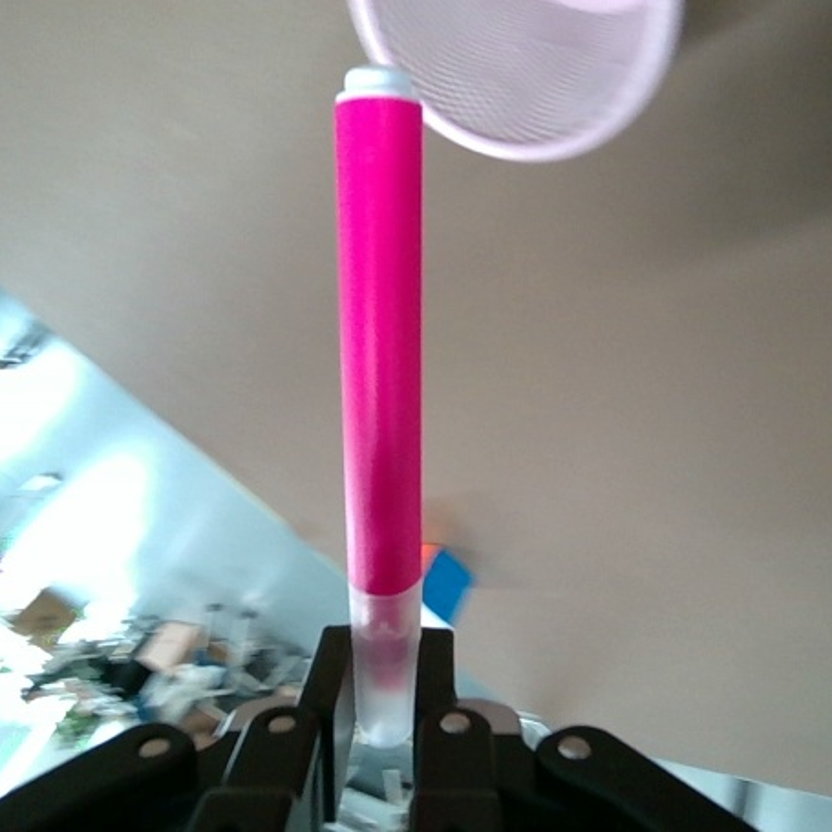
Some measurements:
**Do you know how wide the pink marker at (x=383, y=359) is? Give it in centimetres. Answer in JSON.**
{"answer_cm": 1.4}

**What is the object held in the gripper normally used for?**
Writing, drawing or colouring

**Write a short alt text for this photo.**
Robot gripper holding a pink marker upright near a mesh container

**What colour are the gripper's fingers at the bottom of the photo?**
The gripper's fingers are black.

